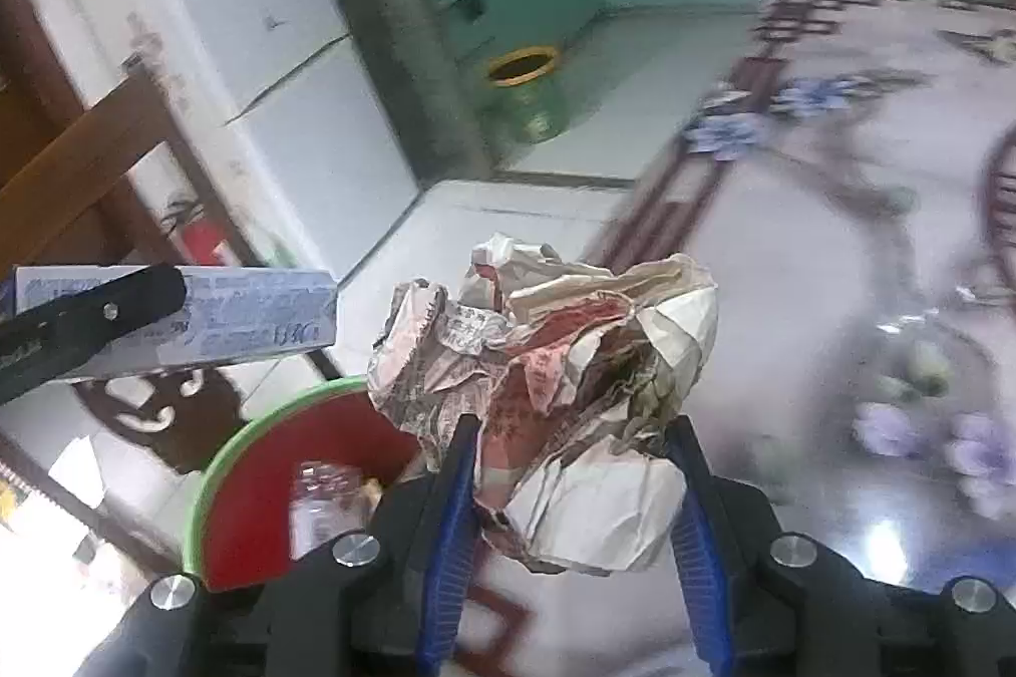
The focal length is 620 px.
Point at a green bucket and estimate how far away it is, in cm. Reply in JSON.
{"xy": [528, 94], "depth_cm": 195.5}
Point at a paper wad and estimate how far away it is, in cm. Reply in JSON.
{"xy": [572, 366], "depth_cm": 11.2}
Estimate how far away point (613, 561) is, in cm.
10.0
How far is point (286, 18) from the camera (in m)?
1.410
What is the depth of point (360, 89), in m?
1.696
